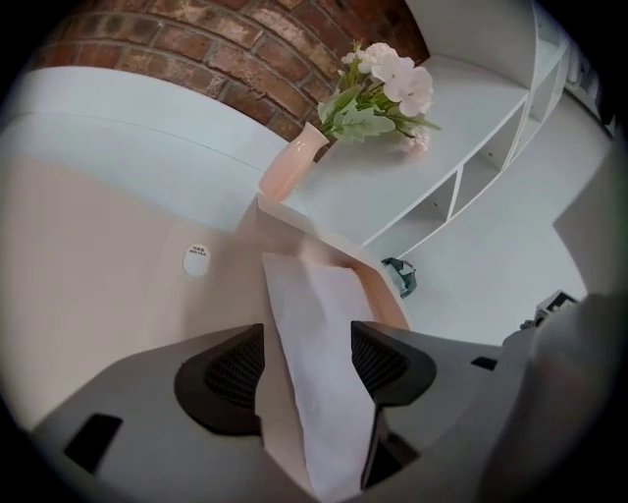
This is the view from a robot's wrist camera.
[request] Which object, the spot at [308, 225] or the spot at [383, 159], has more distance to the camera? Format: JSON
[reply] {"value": "spot at [383, 159]"}
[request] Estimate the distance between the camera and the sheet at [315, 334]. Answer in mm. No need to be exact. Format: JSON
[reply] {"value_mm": 128}
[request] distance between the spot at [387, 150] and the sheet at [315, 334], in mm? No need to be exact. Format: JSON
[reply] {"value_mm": 282}
